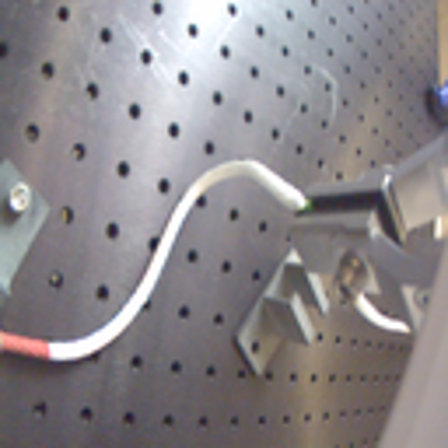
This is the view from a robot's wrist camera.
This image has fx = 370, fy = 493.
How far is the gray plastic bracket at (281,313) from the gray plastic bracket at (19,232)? 15.8 centimeters.
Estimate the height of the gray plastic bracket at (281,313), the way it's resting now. 2.9 centimeters.
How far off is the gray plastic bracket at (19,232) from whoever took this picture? 15.1 centimeters.
